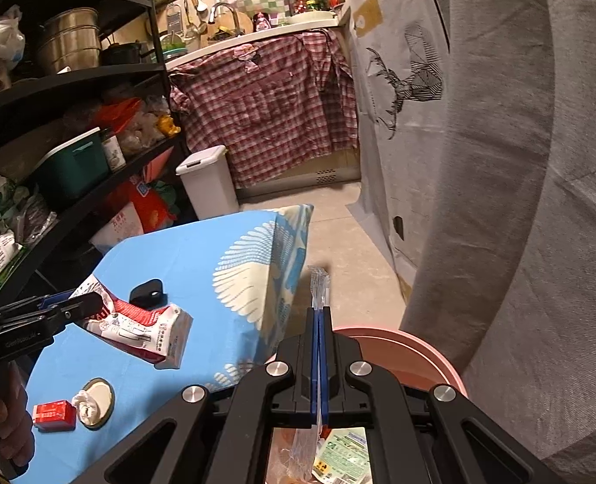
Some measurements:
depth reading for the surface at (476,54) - 156 mm
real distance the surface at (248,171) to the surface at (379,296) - 858 mm
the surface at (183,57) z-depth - 939 mm
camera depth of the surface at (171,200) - 1176 mm
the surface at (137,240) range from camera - 595 mm
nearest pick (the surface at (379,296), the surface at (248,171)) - the surface at (379,296)
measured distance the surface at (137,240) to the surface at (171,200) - 645 mm
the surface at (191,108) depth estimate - 1074 mm
